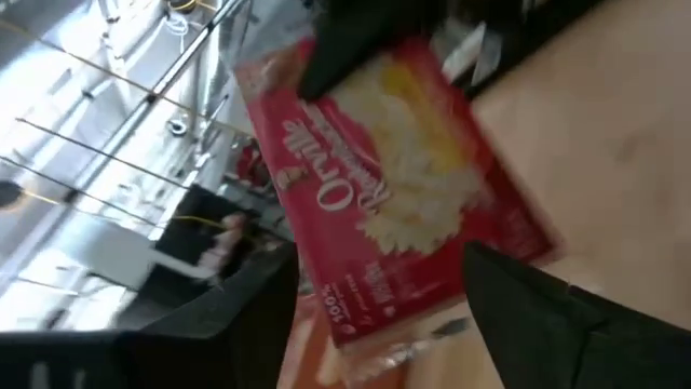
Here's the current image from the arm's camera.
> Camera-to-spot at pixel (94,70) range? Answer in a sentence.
That's 10.8 ft.
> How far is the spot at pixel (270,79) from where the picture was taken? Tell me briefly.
Looks like 0.6 ft.
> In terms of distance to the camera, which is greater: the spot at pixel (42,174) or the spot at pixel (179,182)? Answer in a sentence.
I'd go with the spot at pixel (179,182).
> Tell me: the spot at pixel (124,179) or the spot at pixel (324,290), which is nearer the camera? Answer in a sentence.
The spot at pixel (324,290) is closer.
